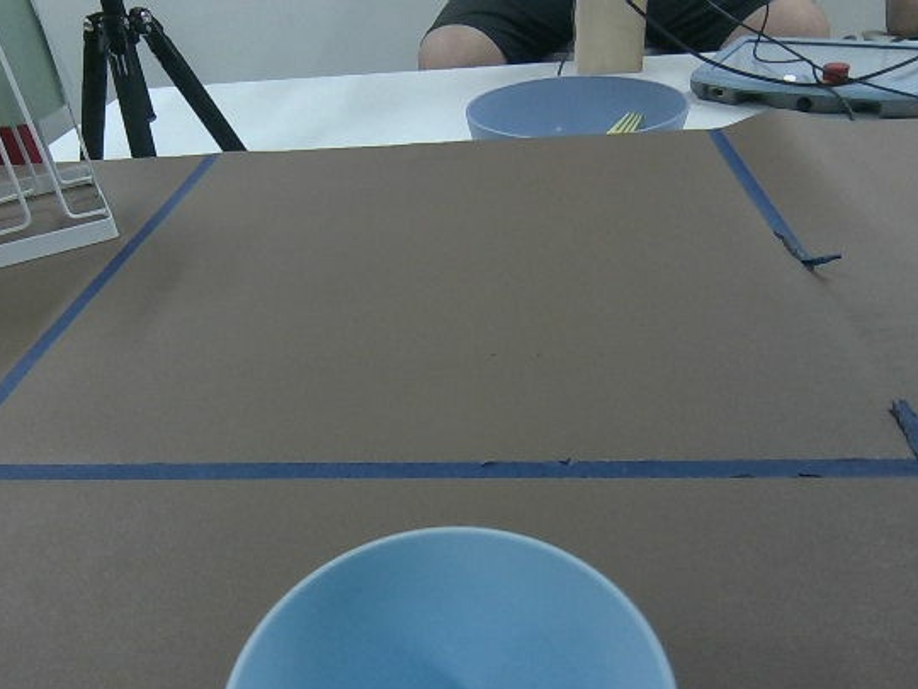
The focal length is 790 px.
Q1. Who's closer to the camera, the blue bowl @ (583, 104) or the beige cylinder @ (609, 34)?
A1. blue bowl

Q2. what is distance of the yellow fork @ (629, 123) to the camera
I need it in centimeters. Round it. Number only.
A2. 76

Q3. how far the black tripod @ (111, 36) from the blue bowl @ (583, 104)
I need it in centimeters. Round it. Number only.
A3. 46

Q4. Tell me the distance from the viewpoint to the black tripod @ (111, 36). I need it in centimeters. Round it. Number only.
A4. 74

